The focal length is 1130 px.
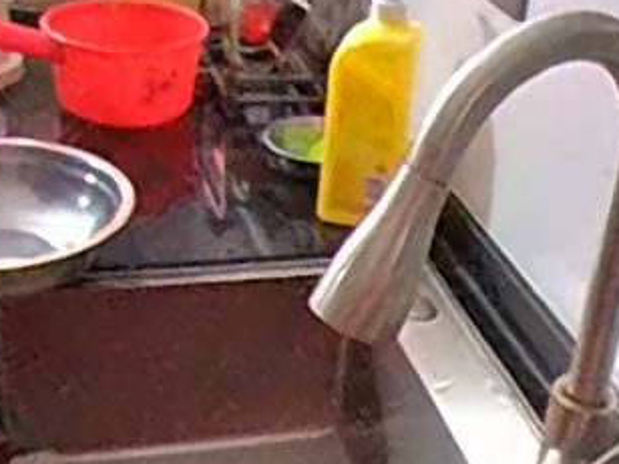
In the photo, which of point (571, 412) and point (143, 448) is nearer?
point (571, 412)

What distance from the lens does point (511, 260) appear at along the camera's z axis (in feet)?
3.684

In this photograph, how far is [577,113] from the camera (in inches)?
41.31

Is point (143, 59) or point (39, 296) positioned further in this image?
point (143, 59)

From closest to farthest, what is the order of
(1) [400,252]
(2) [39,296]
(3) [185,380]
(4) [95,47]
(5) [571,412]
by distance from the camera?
(1) [400,252], (5) [571,412], (2) [39,296], (3) [185,380], (4) [95,47]

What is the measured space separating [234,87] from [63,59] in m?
0.258

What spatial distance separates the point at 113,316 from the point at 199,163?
0.567 meters

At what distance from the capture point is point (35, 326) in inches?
40.39

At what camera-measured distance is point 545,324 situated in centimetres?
116.1

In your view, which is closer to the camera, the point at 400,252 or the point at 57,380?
the point at 400,252

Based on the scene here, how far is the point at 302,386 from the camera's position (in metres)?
1.163

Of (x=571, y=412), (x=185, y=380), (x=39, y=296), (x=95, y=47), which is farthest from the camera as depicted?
(x=95, y=47)

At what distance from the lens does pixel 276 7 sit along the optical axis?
1.449 m

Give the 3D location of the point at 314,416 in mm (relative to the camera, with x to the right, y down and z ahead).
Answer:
(5, 191, 1179)

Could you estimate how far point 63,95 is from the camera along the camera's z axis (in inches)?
53.43

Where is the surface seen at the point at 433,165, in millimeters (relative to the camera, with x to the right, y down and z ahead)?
(63, -34, 580)

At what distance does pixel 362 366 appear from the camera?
1.155 m

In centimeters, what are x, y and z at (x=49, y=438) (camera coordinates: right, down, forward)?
(-24.8, 19.7, 109.5)

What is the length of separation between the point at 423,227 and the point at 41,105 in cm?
88.4

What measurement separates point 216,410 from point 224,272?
151mm

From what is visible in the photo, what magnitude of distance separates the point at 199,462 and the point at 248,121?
544 mm

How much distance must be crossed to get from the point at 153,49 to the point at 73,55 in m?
0.095

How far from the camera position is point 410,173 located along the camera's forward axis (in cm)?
59.0
